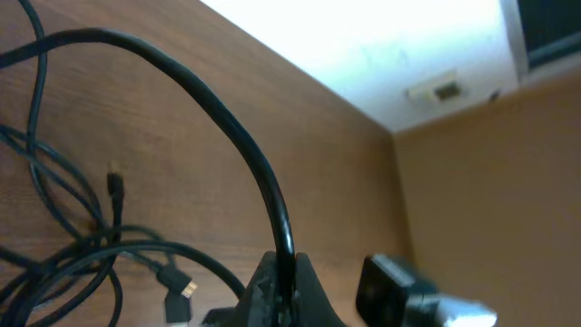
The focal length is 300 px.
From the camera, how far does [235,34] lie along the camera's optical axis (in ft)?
1.747

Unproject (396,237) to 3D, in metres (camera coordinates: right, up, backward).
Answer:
(0.292, -0.204, -0.821)

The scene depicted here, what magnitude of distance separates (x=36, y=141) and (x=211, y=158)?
19.2cm

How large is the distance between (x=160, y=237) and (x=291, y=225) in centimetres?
23.2

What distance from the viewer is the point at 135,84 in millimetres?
361

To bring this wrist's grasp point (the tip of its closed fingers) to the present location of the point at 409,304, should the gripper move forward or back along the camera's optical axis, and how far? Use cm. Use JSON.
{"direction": "forward", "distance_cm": 6.4}

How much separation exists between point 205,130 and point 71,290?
24.1cm

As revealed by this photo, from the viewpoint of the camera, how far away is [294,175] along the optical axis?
552mm

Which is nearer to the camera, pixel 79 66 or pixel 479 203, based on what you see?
pixel 79 66

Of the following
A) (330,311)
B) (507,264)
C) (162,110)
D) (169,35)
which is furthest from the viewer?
(507,264)

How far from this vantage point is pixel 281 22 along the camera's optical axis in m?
0.539

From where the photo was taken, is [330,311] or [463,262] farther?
[463,262]

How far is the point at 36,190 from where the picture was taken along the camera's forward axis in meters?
0.262

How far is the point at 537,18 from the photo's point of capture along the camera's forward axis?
0.577m

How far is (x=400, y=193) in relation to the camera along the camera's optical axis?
0.937 meters

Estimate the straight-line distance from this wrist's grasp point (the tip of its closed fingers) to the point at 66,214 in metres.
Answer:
0.276

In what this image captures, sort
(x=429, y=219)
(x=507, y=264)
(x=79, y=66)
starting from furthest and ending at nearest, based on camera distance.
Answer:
(x=429, y=219) > (x=507, y=264) > (x=79, y=66)

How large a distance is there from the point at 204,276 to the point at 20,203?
0.198 metres

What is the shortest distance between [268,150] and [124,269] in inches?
11.22

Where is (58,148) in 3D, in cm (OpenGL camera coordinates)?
(-22.6, 1.6, -28.3)

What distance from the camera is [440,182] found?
0.876 meters

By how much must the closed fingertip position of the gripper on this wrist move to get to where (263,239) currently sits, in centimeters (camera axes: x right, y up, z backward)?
(-4.2, -8.1, -35.6)

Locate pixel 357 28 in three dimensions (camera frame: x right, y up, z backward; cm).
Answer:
(12.6, 26.1, -56.4)

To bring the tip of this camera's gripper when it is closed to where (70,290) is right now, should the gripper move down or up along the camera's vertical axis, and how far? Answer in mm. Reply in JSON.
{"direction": "down", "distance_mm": 79}

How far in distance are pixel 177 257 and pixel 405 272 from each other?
26.5cm

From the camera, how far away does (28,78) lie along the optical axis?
280mm

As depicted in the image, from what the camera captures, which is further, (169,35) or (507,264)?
(507,264)
